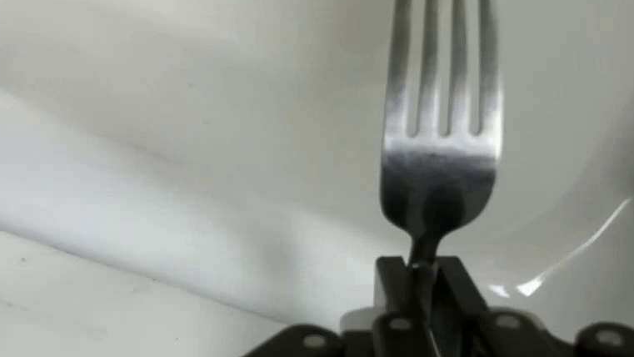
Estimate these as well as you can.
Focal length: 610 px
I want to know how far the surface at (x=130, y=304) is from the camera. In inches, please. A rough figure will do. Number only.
9

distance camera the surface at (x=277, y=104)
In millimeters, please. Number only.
214

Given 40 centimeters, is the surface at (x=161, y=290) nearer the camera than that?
yep

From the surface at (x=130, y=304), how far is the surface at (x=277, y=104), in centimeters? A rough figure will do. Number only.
10

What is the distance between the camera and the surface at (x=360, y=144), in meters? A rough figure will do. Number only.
0.22

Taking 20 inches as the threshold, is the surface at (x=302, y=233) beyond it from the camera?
nope

